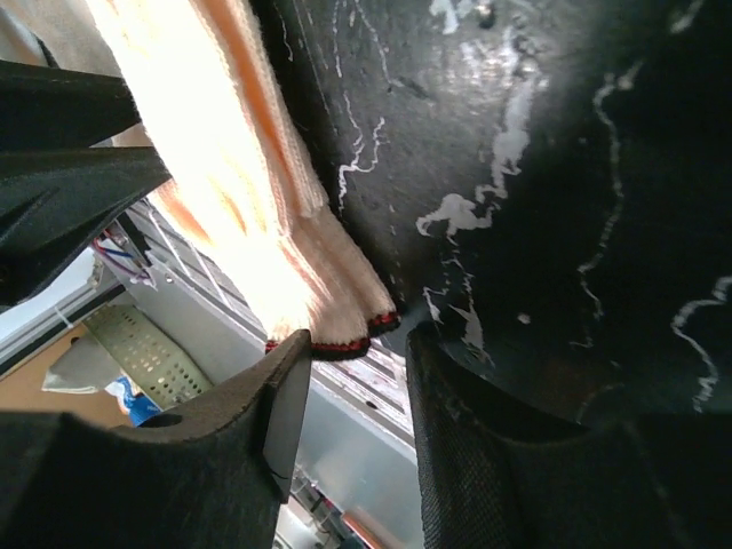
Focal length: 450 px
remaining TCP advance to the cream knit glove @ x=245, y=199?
Around 1.2 cm.

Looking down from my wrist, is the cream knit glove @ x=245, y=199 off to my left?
Yep.

